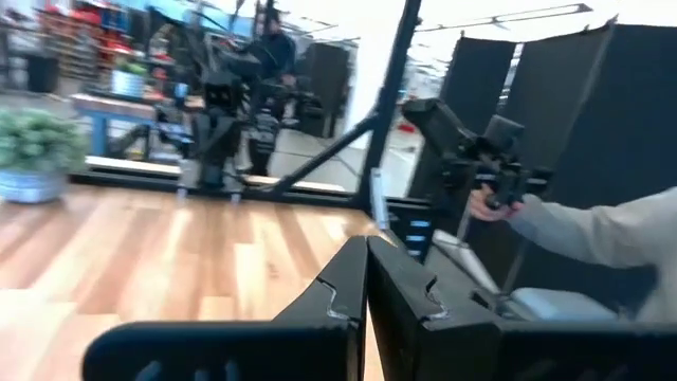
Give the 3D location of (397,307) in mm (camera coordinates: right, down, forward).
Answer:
(12, 25, 74)

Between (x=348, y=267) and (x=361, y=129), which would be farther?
(x=361, y=129)

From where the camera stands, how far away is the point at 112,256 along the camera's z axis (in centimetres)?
46.5

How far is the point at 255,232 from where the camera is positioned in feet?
2.066

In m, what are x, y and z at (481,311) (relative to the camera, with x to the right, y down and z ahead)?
(0.025, 0.021, 0.061)

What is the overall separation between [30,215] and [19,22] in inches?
217.54

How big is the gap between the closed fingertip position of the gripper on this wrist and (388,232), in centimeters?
66.8

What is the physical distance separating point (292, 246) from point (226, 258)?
4.91 inches

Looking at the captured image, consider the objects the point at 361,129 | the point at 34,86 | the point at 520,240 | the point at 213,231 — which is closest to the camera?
the point at 213,231

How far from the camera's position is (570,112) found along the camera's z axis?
78.57 inches

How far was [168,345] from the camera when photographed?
35 millimetres

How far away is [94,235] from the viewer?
0.502 m

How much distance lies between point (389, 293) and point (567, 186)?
234.7 cm

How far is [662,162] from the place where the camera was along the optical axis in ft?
5.557

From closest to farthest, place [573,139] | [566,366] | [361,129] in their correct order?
[566,366] → [361,129] → [573,139]

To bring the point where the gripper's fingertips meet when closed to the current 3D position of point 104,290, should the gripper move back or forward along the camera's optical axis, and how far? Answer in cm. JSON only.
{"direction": "forward", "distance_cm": 29.1}

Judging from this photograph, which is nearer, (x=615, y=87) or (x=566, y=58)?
(x=615, y=87)

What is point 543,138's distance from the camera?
2.196m

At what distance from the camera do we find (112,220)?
21.75 inches

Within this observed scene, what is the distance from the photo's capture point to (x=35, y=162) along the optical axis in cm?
51.0

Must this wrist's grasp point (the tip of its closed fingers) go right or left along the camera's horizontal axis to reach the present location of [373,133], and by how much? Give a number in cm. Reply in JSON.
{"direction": "right", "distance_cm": 6.8}

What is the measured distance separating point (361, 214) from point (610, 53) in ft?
6.205

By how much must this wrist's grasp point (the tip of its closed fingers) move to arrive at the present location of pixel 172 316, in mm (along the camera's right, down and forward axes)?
(-200, 121, 276)

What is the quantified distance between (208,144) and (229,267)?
214mm

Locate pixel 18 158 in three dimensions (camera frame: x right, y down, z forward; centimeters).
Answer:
(-47.4, -5.2, 49.9)

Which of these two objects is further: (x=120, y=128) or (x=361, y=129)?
(x=120, y=128)

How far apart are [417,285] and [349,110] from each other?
5020mm
